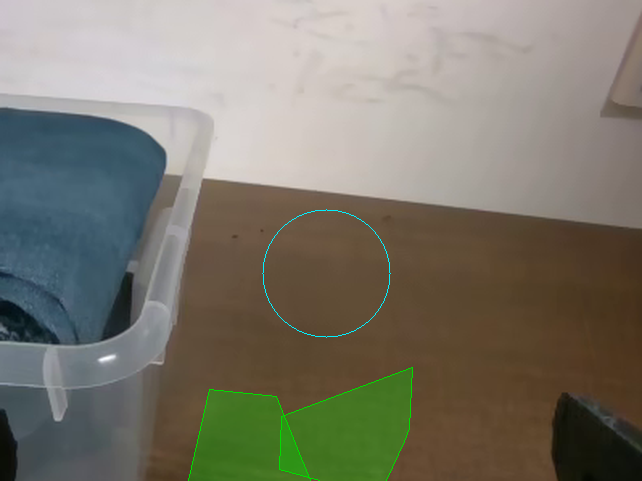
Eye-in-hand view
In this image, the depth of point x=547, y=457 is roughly 9.1 centimetres.
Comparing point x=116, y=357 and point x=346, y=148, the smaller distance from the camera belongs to point x=116, y=357.
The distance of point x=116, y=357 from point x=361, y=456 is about 19.4 centimetres.
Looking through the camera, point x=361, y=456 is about 30.5 centimetres away.
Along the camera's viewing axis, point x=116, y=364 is 15.4 centimetres out.
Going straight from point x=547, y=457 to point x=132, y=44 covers 57.9 centimetres.
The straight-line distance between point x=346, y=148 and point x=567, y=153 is 25.2 centimetres.
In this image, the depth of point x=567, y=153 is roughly 63.4 centimetres.
